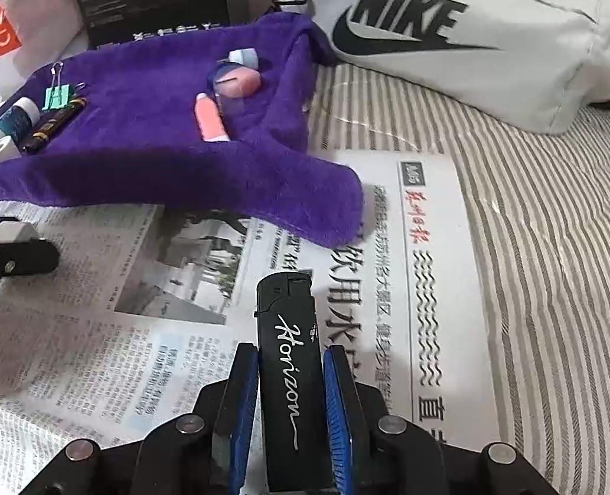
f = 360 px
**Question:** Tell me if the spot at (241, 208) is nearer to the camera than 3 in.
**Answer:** no

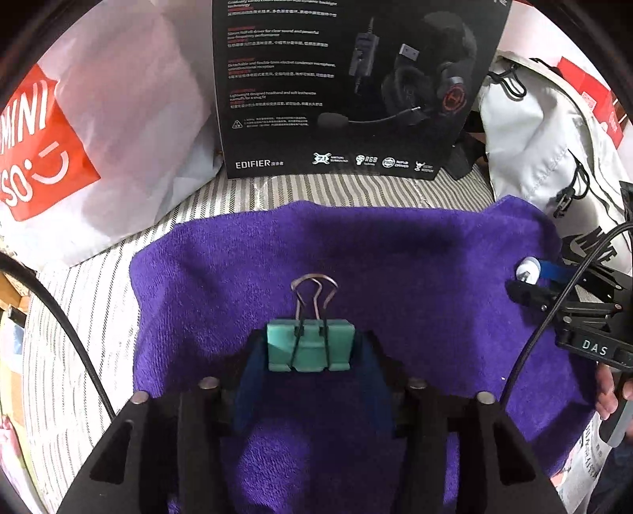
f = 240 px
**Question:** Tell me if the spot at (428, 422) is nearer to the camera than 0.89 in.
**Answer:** no

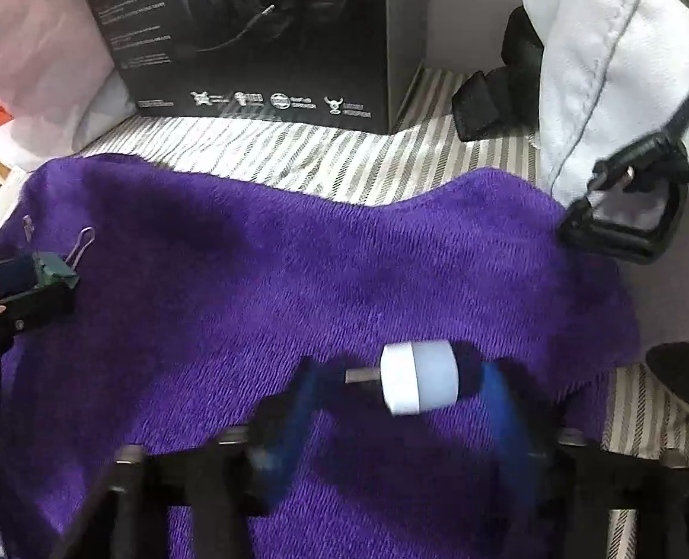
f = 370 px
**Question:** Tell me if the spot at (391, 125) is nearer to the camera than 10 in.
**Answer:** yes

